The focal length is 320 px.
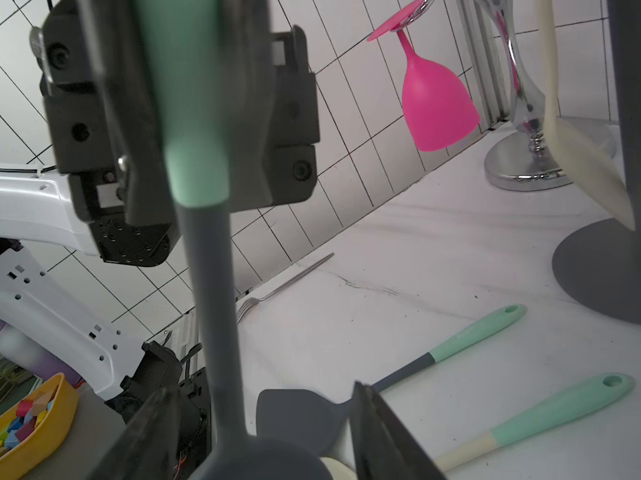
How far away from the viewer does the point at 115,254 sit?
8.00 inches

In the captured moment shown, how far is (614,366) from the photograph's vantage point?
13.00 inches

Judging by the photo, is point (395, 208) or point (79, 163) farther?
point (395, 208)

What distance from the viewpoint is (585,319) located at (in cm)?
36.7

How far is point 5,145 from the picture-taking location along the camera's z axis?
18.22 inches

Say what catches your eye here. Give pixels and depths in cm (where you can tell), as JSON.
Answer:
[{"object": "cream spatula", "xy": [552, 87], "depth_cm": 28.6}, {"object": "grey shaft", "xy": [208, 284]}, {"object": "fork", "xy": [304, 274], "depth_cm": 62.8}]

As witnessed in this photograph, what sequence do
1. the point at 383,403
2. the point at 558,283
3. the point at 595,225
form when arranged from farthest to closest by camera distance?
the point at 595,225, the point at 558,283, the point at 383,403

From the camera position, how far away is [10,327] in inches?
11.22

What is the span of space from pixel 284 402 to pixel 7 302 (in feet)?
1.061

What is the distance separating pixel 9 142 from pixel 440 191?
78.3cm

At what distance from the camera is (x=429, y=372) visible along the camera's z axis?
0.389m

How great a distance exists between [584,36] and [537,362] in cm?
46.9

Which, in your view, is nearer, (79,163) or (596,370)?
(79,163)

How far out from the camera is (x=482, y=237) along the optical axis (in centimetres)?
50.4

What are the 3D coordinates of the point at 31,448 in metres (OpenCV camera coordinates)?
(-0.548, 0.371, 0.527)

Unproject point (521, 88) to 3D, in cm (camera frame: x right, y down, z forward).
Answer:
(26.5, -19.4, 48.0)

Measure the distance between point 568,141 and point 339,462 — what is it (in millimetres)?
349

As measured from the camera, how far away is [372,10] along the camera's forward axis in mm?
598
